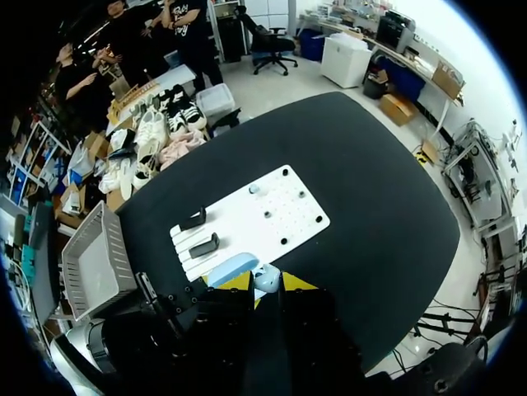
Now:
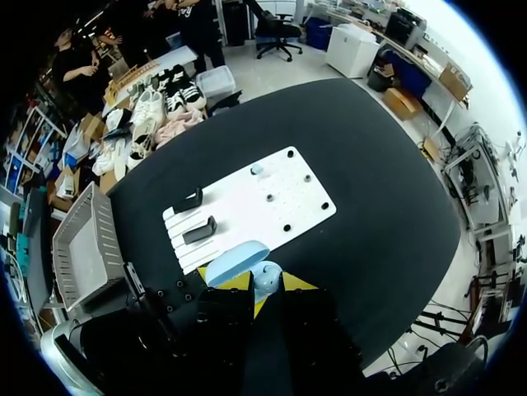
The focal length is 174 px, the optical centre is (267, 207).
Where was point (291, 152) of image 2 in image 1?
[285, 170]
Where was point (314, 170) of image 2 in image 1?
[308, 186]
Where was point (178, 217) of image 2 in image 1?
[184, 234]
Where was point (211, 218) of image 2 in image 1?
[214, 234]
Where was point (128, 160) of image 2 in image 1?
[134, 179]
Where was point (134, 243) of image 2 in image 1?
[143, 258]
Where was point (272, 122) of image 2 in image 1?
[267, 142]
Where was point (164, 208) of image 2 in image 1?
[171, 226]
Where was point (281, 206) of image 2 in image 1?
[278, 222]
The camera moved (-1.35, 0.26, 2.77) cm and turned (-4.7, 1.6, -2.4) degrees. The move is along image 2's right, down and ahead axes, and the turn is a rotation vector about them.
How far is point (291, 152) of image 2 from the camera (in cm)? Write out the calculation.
Match in image 1: (285, 170)
Lens distortion: small
Without the rotation = (285, 170) rotated by (4.7, -1.6, 2.4) degrees = (282, 156)
Shift in x = 282 − 291 = -9 px, too small to triangulate
Estimated depth ≈ 32.6 cm
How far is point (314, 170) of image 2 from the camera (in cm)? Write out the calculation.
Match in image 1: (308, 186)
Lens distortion: small
Without the rotation = (308, 186) rotated by (4.7, -1.6, 2.4) degrees = (305, 173)
Shift in x = 305 − 314 = -9 px, too small to triangulate
Estimated depth ≈ 33.3 cm
